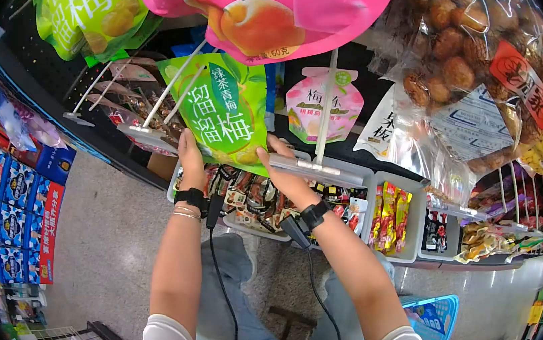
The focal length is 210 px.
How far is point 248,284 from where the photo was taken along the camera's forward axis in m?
0.766

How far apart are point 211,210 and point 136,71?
0.326m

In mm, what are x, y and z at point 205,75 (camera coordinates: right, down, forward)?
(-105, -152, 296)

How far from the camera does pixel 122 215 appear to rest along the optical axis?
0.859 metres

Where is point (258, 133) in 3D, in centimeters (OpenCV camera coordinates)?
(-2.2, -6.3, 35.0)

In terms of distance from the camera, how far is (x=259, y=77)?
0.891 feet

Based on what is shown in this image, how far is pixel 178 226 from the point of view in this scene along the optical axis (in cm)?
32.0

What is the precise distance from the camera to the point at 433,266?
2.126 feet

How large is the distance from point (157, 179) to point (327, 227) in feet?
1.947

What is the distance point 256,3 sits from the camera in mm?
69

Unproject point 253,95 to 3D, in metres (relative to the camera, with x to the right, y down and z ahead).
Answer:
(-0.027, -0.113, 0.298)

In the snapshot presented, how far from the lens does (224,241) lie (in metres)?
0.533

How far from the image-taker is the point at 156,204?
0.896 metres

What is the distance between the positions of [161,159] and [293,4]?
0.680m

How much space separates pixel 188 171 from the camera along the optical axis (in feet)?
1.263
